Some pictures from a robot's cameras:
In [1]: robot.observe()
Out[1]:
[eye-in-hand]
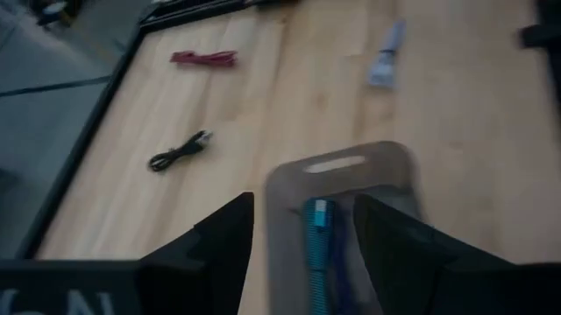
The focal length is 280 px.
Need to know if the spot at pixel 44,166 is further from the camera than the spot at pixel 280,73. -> Yes.
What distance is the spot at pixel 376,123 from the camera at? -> 36.0 cm.
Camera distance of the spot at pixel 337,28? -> 46.0 cm.
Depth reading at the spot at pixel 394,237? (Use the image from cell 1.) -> 7.6 cm.
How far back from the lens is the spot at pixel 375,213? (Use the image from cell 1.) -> 8.7 cm.
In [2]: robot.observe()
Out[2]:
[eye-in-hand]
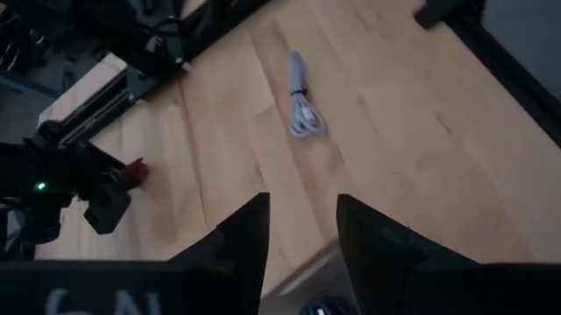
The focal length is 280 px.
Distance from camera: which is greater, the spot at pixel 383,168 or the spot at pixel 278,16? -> The spot at pixel 278,16.
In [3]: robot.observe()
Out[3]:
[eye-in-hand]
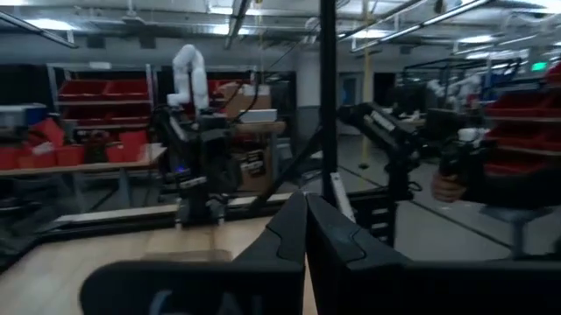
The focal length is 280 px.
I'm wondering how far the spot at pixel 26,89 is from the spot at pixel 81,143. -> 299.4 cm.
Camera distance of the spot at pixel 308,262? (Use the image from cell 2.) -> 27.0 cm.
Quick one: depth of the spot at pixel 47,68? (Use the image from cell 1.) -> 306.6 cm.
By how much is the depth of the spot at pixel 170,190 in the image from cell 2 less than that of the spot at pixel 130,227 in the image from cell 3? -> 31.6 cm.
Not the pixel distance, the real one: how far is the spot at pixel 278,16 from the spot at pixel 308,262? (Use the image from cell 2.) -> 31.6 cm.
